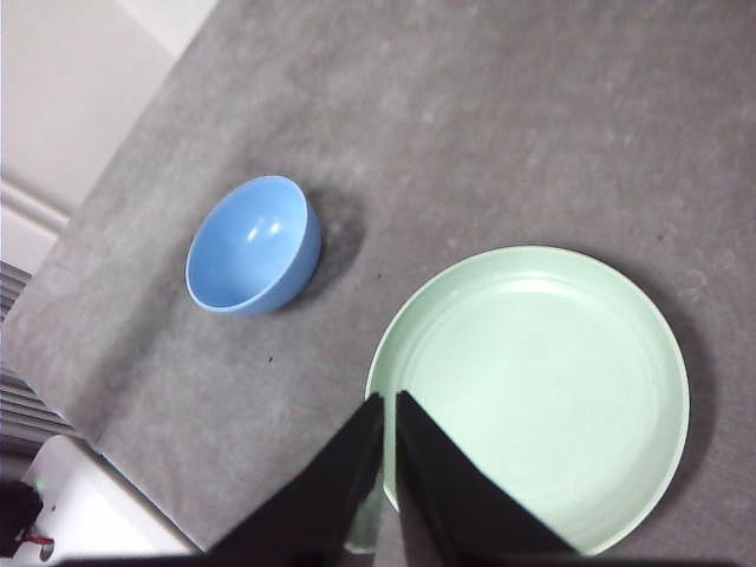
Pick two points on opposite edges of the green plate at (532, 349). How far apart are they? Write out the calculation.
Real span ≈ 19.5 cm
Opposite edges: (376, 352), (685, 429)
Span in the image = sqrt((685 - 376)^2 + (429 - 352)^2) = 318 px
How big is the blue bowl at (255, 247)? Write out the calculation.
Real span ≈ 13.3 cm
Opposite edges: (201, 305), (306, 200)
Span in the image = sqrt((306 - 201)^2 + (305 - 200)^2) = 148 px
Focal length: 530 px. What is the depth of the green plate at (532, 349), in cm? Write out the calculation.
Distance = focal length * real span / span in the image = 530 * 19.5 / 318 = 32.5 cm
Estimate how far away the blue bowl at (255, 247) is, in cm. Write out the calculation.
Distance = focal length * real span / span in the image = 530 * 13.3 / 148 = 47.6 cm
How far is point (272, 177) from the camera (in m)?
0.497
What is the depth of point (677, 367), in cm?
29.1
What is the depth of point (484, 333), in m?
0.376
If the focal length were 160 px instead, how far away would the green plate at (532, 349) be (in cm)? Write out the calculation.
Distance = focal length * real span / span in the image = 160 * 19.5 / 318 = 9.8 cm
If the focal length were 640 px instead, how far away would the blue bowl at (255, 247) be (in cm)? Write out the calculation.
Distance = focal length * real span / span in the image = 640 * 13.3 / 148 = 57.5 cm
